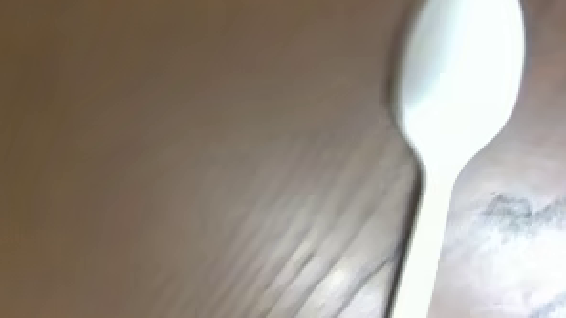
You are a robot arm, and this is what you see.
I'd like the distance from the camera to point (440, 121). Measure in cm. About 20.9 cm.
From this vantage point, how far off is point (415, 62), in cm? 20.3 cm.
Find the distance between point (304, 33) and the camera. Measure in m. About 0.199 m from the camera.
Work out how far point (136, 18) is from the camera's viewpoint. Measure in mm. 193 mm, roughly.
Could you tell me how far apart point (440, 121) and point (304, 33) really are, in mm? 52 mm
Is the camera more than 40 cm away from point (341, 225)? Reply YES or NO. NO
